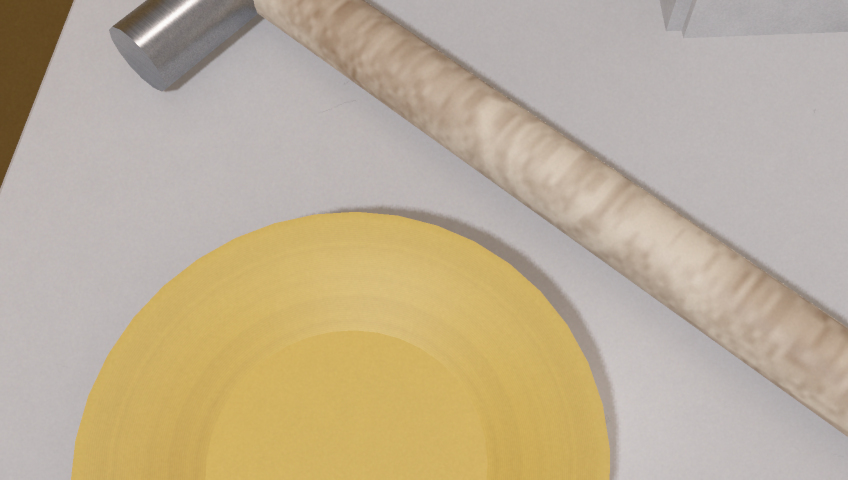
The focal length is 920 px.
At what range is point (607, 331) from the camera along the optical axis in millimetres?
280

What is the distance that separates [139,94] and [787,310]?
223mm

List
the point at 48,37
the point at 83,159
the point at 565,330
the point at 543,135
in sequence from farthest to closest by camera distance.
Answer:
the point at 48,37 → the point at 83,159 → the point at 543,135 → the point at 565,330

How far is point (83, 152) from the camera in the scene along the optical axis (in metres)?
0.31

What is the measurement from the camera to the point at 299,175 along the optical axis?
30.8 cm

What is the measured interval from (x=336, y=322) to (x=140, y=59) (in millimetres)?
116

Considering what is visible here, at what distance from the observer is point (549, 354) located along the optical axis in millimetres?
258

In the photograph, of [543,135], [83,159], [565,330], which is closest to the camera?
[565,330]

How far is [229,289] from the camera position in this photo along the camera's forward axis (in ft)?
0.89

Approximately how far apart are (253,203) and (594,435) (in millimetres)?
133

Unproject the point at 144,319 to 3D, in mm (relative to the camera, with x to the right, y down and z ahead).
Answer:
(-79, 23, 262)

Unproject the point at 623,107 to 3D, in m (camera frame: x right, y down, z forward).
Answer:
(0.069, -0.046, 0.319)

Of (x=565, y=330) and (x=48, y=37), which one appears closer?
(x=565, y=330)

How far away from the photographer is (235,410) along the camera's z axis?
26.6cm

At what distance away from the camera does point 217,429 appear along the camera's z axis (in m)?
0.26

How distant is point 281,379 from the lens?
0.27 meters

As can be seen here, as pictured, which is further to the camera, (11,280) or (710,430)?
(11,280)

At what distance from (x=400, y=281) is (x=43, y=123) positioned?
0.14 meters

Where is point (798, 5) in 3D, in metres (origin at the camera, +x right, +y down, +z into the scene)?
(0.130, -0.081, 0.320)

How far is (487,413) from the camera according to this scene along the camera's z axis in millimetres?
263

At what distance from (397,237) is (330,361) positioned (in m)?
0.04

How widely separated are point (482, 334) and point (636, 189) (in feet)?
0.21

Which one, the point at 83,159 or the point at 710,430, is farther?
the point at 83,159
